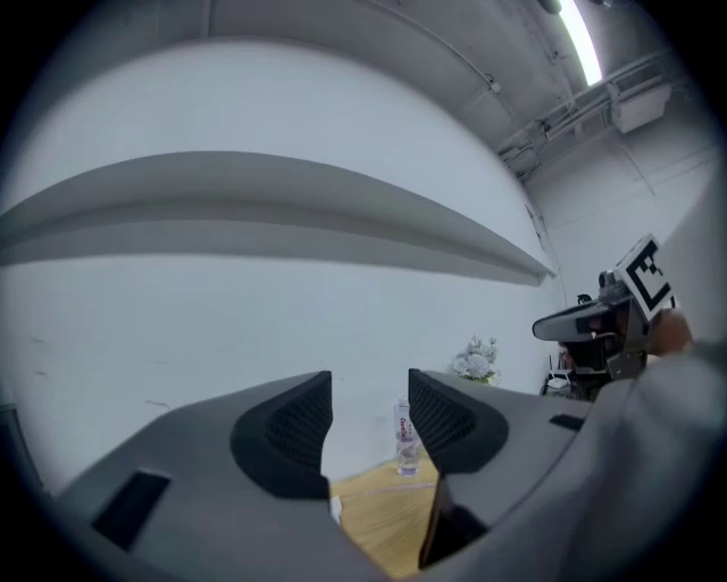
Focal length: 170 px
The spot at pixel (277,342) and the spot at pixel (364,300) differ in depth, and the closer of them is the spot at pixel (277,342).
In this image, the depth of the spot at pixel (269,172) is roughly 30 centimeters.
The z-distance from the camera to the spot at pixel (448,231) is 62 centimeters.
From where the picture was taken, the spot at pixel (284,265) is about 40 centimeters away.
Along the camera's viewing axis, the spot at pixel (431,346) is 54 centimeters out.
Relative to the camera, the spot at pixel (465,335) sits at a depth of 63 centimeters.
